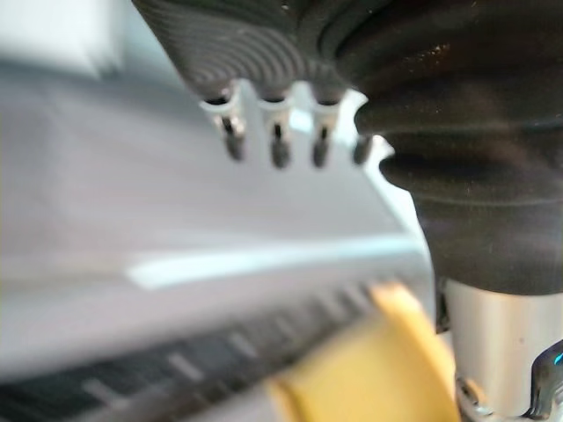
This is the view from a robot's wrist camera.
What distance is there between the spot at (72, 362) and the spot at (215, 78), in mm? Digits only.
241
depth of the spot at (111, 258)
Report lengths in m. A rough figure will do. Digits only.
0.24
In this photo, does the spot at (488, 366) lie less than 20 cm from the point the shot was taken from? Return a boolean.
true
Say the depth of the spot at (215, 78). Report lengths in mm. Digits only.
97
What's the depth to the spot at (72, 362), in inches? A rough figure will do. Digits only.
8
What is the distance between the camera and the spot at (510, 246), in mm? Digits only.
73
